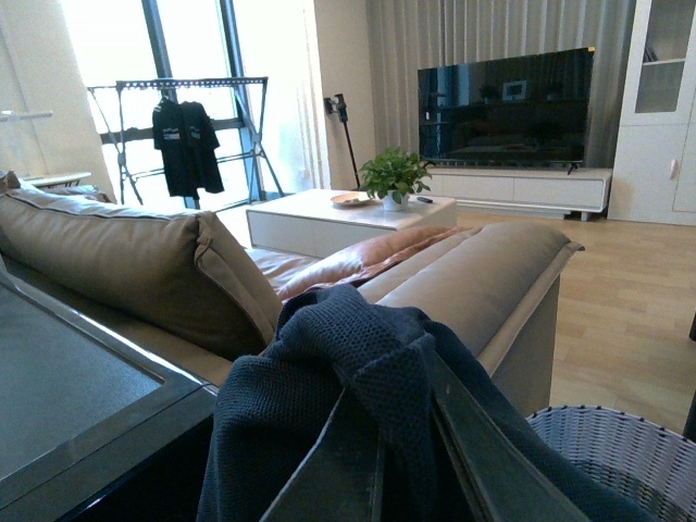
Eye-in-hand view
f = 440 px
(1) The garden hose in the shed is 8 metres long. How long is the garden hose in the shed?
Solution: The garden hose is 8 metres long.
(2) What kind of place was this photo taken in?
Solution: It was taken in a bright living room with a light wooden floor.
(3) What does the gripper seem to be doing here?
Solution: It seems to be picking up or moving a piece of dark blue fabric.
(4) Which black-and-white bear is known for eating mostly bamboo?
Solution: The giant panda
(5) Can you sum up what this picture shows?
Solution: A gripper holds a dark knitted cloth near a tan sofa, with a woven basket, a white coffee table with a plant, a TV and a drying rack with dark shirts also in view.
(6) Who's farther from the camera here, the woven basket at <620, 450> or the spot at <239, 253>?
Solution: woven basket at <620, 450>
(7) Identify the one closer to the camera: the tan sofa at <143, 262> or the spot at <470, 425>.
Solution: spot at <470, 425>
